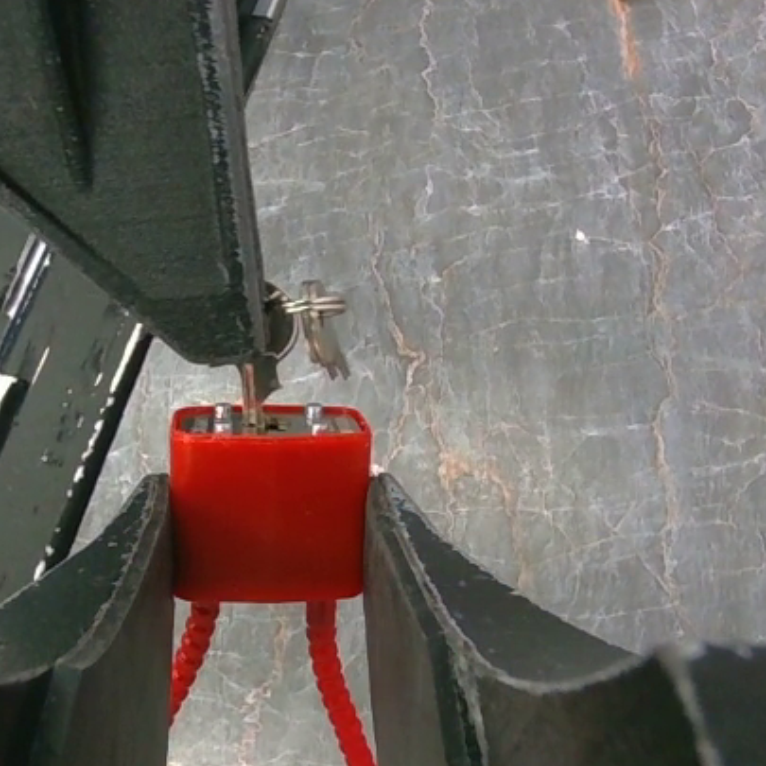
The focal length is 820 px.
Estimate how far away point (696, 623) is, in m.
0.262
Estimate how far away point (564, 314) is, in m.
0.310
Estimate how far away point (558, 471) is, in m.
0.289
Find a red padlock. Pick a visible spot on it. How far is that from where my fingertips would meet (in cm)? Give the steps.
Where the fingertips would meet: at (274, 490), depth ≈ 15.0 cm
Red padlock: at (267, 488), depth ≈ 13.3 cm
Forward = object depth − fingertip depth = 13.3 − 15.0 = -1.7 cm
Right of the fingertips ≈ -0.1 cm
Down from the fingertips ≈ -0.2 cm
Straight-line distance = √(forward² + right² + down²) = √((-1.7)² + (-0.1)² + (-0.2)²) = 1.7 cm
